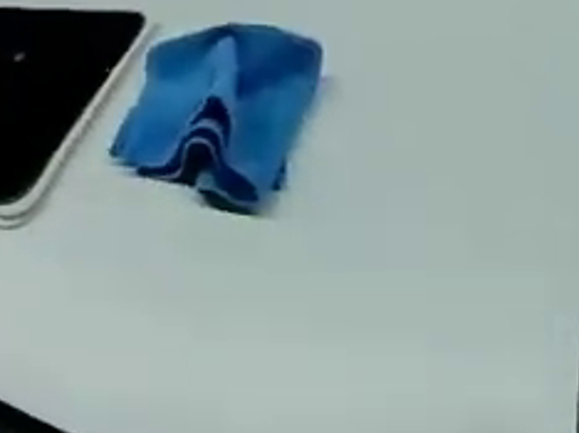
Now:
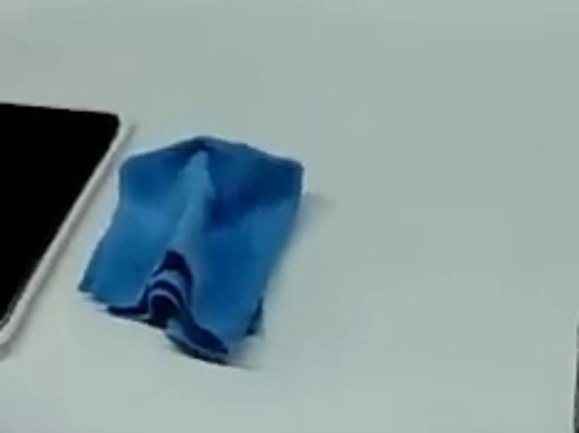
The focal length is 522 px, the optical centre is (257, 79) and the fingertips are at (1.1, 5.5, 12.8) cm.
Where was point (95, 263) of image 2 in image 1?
[125, 129]
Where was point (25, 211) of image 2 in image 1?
[46, 102]
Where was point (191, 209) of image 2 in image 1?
[220, 81]
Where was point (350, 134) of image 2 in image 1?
[356, 44]
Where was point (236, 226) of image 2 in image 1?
[260, 97]
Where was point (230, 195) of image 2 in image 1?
[254, 72]
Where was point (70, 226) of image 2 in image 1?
[94, 109]
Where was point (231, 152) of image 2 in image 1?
[257, 35]
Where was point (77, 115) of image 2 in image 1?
[101, 15]
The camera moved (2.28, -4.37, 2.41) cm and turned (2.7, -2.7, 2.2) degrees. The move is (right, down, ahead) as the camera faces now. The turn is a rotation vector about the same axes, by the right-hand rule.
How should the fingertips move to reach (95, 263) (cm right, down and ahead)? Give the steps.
Match in image 1: (125, 129)
Lens distortion: too large to triangulate
Depth: about 22.0 cm
Right of the camera: about -7.4 cm
Down from the camera: about 8.4 cm
Offset = (right, down, depth) - fingertips = (-7.4, 8.4, 22.0) - (1.1, 5.5, 12.8) = (-8.5, 2.9, 9.2) cm
Is that point where the fingertips would close? no
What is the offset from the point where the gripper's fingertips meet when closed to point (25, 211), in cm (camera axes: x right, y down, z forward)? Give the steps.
Match in image 1: (46, 102)
Lens distortion: too large to triangulate
Depth: about 25.4 cm
Right of the camera: about -12.5 cm
Down from the camera: about 7.1 cm
Offset = (right, down, depth) - fingertips = (-12.5, 7.1, 25.4) - (1.1, 5.5, 12.8) = (-13.6, 1.6, 12.6) cm
Is that point where the fingertips would close? no
